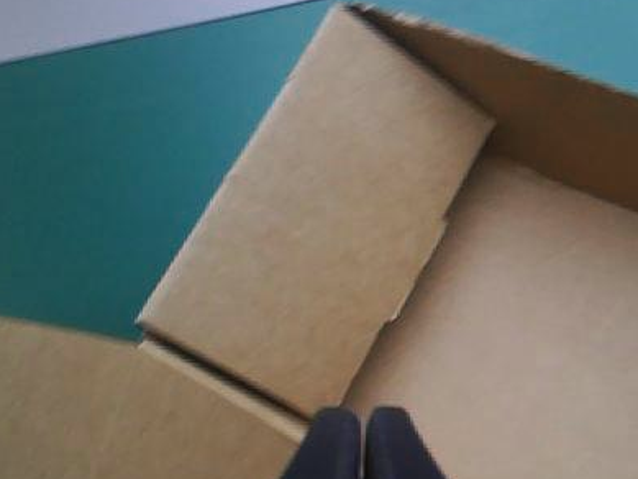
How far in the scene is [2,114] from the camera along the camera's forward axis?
54.4cm

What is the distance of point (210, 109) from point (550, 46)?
0.679 ft

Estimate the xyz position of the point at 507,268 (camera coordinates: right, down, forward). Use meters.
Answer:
(0.096, 0.015, 0.410)

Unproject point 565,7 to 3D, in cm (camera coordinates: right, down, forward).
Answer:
(14.5, -13.7, 47.7)

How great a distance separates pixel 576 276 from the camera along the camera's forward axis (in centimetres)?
40.1

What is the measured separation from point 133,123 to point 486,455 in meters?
0.30

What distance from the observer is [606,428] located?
0.37 metres

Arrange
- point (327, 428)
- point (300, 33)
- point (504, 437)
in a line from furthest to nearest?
point (300, 33)
point (504, 437)
point (327, 428)

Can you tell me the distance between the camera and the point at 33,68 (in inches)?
21.72

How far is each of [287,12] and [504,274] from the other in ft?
0.74

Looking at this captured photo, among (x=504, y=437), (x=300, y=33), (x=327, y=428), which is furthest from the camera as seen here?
(x=300, y=33)

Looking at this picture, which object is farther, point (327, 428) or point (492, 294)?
point (492, 294)

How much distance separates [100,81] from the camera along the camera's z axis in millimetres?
535

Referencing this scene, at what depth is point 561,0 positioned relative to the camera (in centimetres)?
47.9

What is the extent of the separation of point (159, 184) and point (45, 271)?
8.5 cm

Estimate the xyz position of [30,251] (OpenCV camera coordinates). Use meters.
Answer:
(-0.174, 0.008, 0.498)

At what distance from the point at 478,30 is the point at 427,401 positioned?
22.7cm

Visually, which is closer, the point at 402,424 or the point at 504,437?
the point at 402,424

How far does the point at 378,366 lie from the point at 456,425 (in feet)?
0.16

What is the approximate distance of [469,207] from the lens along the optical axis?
0.43 meters

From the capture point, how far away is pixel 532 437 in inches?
14.82

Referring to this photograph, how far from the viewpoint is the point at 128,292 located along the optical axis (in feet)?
1.55

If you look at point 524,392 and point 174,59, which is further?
point 174,59
